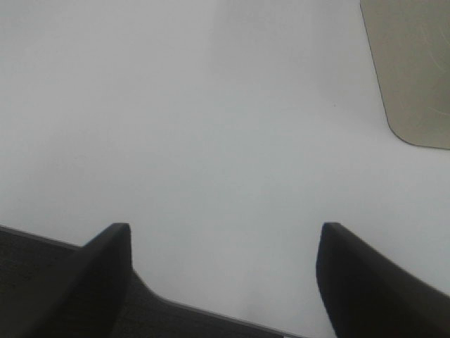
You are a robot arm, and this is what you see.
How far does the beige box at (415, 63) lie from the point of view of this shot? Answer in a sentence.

I'd estimate 39.0 centimeters.

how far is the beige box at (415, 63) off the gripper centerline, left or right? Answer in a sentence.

My estimate is 21.4 centimeters to the right.

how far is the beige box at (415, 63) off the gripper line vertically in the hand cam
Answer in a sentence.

I'd say 2.8 centimeters up.

